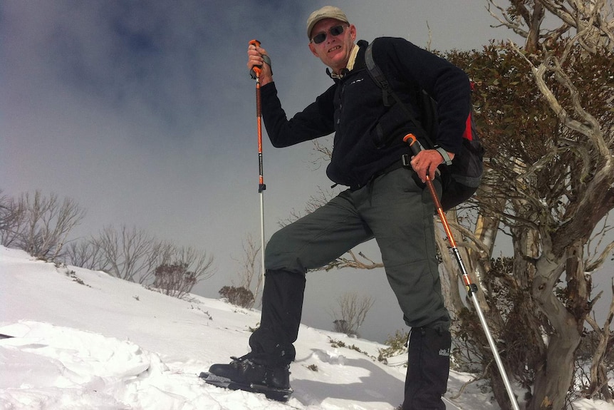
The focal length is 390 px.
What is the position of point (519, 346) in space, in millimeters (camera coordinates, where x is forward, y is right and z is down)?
(5254, 2844, 1887)

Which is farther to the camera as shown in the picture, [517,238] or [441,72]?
[517,238]

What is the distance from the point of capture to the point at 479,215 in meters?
6.71

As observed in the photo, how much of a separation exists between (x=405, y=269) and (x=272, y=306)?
75cm

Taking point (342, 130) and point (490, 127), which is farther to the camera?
point (490, 127)

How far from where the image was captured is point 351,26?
241cm

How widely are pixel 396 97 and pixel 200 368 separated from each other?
2.09m

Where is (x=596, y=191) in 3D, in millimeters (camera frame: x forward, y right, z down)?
(3830, 2824, -132)

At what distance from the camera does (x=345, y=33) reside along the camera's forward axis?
7.72 ft

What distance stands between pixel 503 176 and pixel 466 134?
2756mm

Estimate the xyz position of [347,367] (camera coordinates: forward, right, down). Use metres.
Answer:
(4.46, 0.46, 1.85)

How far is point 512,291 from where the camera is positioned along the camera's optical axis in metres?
5.41

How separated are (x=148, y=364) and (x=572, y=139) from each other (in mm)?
4424

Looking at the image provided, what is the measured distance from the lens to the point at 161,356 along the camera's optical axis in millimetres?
2689

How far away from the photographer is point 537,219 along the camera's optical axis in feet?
14.9

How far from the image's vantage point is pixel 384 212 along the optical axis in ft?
6.62

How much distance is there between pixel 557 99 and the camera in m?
4.02

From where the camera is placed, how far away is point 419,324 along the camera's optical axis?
6.38 ft

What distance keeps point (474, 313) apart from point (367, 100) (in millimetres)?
4710

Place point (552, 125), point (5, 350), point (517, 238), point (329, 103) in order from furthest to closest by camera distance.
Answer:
point (517, 238) > point (552, 125) > point (329, 103) > point (5, 350)

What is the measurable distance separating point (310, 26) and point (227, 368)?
201cm

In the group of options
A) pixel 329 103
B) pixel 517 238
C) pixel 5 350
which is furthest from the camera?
pixel 517 238

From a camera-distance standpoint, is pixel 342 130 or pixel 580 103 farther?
pixel 580 103
